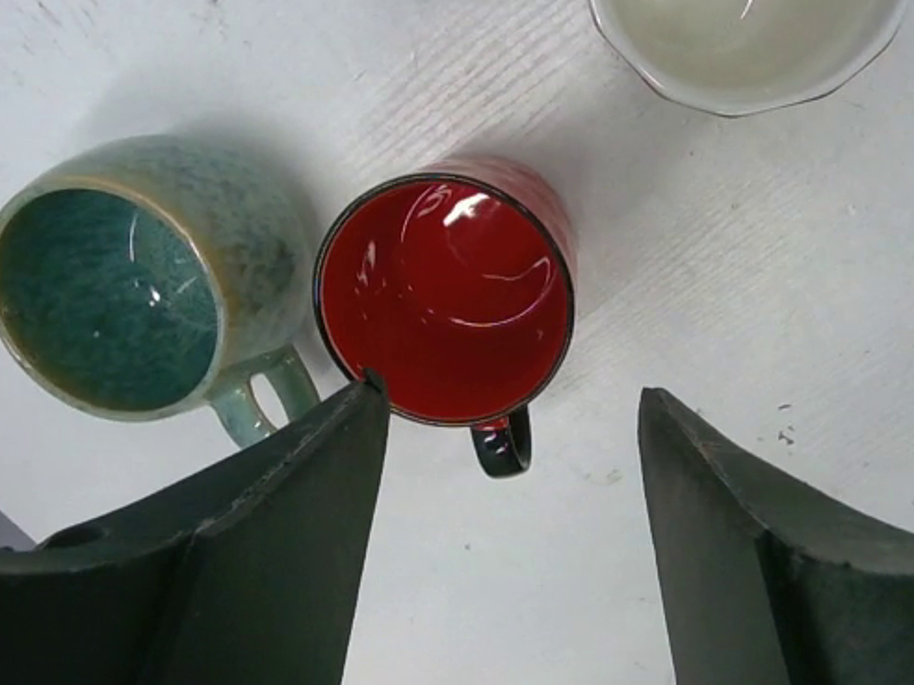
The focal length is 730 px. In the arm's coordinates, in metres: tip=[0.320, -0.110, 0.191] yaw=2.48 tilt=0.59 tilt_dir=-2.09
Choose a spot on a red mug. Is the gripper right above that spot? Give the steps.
Red mug: at (443, 290)
Spot straight below the gripper: (562, 241)
Offset right in the image ≈ -0.052 m
Offset up in the image ≈ -0.024 m
Image right, in the arm's axes = (cos(yaw), sin(yaw)) = (cos(2.48), sin(2.48)) = (-0.789, 0.614)
Image up, in the arm's axes = (-sin(yaw), cos(yaw)) = (-0.614, -0.789)
Move = offset right * image right + offset up * image up = -0.052 * (-0.789, 0.614) + (-0.024) * (-0.614, -0.789) = (0.056, -0.013) m
New position = tip + move = (0.320, -0.110) + (0.056, -0.013) = (0.376, -0.123) m
Length of the move = sqrt(0.056^2 + (-0.013)^2) = 0.057 m
Lined up (within 0.02 m)? 0.057 >= 0.02, so no
